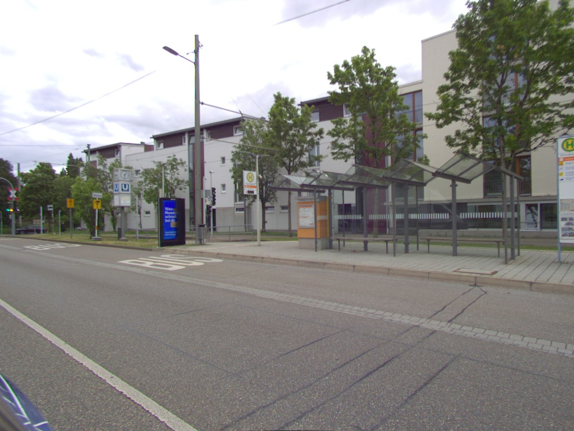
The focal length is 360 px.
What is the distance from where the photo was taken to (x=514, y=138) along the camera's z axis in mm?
17488

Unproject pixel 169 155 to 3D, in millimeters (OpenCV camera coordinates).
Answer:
(-13298, -6614, 40875)

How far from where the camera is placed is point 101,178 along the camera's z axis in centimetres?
4531

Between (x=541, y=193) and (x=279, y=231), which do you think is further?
(x=279, y=231)

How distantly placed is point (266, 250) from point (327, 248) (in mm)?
2466

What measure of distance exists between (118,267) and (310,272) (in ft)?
23.7

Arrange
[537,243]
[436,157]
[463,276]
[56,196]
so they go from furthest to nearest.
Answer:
[56,196] > [436,157] > [537,243] > [463,276]

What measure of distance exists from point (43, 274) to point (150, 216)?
112ft

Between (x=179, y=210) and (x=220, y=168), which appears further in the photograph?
(x=220, y=168)

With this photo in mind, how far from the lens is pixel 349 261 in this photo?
10.3 m

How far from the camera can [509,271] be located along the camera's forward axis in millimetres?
7840

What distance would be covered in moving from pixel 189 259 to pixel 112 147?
3867 cm

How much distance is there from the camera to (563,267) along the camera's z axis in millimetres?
8129

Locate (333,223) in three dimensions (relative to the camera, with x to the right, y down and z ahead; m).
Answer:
(1.72, 0.29, 13.11)

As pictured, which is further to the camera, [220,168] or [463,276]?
[220,168]

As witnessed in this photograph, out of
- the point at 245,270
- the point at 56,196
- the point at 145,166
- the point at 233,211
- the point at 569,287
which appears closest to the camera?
the point at 569,287

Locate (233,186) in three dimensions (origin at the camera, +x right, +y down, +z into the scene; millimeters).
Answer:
(-5338, -2803, 35691)

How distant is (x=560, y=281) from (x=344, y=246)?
8.04 m

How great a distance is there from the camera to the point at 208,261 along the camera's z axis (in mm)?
12920

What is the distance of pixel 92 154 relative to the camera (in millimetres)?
49864

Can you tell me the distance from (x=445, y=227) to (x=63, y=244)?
25562mm

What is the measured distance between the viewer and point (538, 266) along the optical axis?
27.2 ft

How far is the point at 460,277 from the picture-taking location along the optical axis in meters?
7.69
